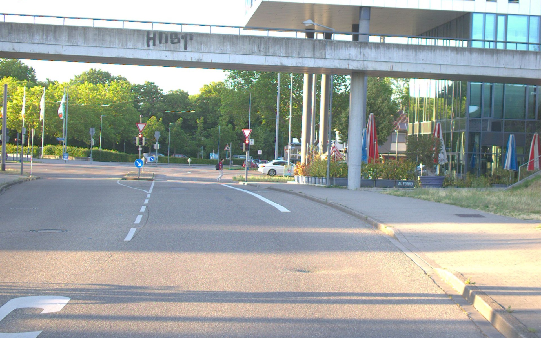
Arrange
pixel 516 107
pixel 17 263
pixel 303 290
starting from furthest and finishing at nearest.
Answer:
pixel 516 107 > pixel 17 263 > pixel 303 290

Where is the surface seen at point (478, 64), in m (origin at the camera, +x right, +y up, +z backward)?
(9.71, 4.63, -44.66)

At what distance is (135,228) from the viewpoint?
19.8 m

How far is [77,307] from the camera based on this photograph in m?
9.55

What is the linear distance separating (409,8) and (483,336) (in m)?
49.8

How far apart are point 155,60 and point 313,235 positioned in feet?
89.8

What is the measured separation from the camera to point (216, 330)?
8329 mm

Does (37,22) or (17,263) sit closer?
(17,263)

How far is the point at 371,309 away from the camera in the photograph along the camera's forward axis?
31.7 ft

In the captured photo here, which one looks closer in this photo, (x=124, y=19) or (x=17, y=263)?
(x=17, y=263)

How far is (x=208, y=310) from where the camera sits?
9451 mm

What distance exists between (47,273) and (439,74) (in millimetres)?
35700

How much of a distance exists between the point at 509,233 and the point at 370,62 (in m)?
26.5

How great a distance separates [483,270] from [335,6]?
4544 centimetres

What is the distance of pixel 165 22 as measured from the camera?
43.4 metres

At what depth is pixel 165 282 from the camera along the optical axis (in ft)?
37.7

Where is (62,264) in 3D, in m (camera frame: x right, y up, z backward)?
(-2.81, -1.34, -13.17)

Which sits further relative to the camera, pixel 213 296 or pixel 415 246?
pixel 415 246

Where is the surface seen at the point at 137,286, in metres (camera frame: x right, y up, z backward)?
(-1.52, -1.39, -11.19)

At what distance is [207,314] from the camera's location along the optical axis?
30.1 feet

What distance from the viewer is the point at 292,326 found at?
28.4 feet

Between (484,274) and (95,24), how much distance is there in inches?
1455

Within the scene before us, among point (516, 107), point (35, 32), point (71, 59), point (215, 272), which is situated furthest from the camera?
point (516, 107)
